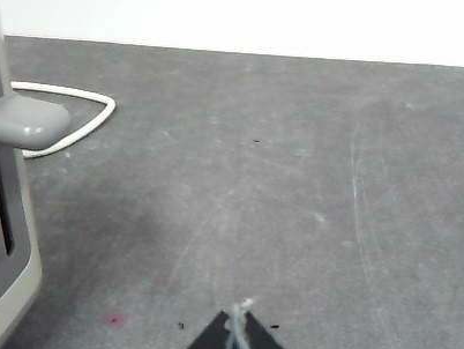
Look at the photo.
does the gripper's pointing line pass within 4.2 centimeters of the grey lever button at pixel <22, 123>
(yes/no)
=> No
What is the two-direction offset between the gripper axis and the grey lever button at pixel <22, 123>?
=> 7.9 centimeters left and 3.7 centimeters up
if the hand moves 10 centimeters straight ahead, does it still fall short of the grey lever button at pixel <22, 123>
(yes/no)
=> No
